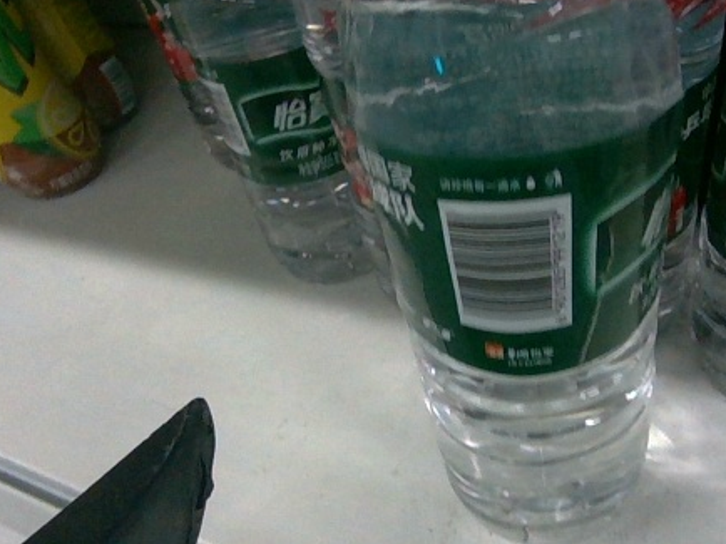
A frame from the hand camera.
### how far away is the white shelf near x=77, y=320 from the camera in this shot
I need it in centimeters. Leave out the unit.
33.7

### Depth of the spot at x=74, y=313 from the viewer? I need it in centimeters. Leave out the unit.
34.2

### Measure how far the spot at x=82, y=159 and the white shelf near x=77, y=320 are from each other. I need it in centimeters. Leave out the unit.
12.3

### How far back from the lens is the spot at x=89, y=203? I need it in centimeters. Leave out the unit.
41.3

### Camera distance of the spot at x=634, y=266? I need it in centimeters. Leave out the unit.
12.1

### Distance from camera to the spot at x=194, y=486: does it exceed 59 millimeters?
Yes.

